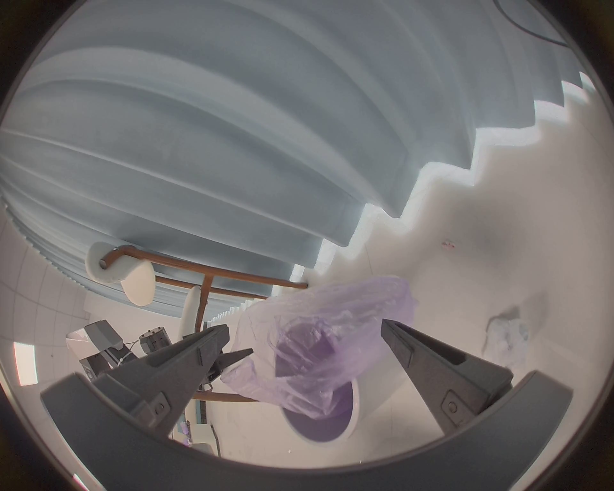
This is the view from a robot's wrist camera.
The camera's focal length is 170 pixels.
Operator: What distance separates pixel (349, 212) from the camera, in millimeters? Reply in plain English.
Robot: Roughly 485 millimetres from the viewpoint.
Operator: Checking: how far is pixel (341, 254) from pixel (388, 221), in millimeters? Reply in plain English.
Robot: That's roughly 202 millimetres.
Operator: Work out how far pixel (400, 135) is from the camera's viewpoint. [millimeters] Reply in plain English.
Robot: 302 millimetres or so.
Operator: Let me know whether pixel (388, 221) is farther from the camera than 300 millimetres.
Robot: yes
Operator: Less than 400 millimetres from the camera: is that where pixel (313, 244) is?
Robot: no
